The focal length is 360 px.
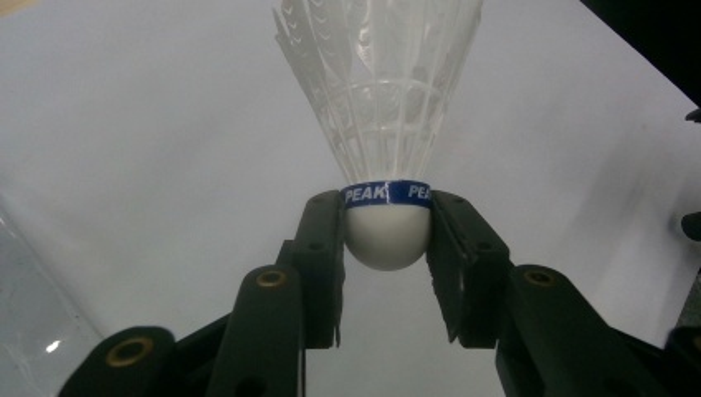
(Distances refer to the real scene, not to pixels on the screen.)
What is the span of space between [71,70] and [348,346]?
256 millimetres

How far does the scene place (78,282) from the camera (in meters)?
0.202

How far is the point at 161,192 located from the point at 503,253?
216 millimetres

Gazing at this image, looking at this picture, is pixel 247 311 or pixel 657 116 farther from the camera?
pixel 657 116

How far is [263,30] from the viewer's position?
281 millimetres

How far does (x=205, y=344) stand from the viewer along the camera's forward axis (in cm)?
6.7

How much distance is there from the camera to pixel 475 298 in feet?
0.249

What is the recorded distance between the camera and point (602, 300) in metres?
0.281

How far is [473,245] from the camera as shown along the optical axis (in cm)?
7.6

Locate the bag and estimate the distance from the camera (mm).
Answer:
(25, 323), 190 mm

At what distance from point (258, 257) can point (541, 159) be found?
0.813ft

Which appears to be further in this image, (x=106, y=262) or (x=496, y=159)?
(x=496, y=159)

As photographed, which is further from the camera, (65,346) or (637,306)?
(637,306)

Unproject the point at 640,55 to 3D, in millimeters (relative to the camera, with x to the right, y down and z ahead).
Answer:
(311, -154, 382)

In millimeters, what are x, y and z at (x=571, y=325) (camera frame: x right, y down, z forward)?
(36, 21, 59)

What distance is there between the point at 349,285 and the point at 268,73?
167 mm

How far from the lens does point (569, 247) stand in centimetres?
28.8

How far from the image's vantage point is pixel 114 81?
24.0cm
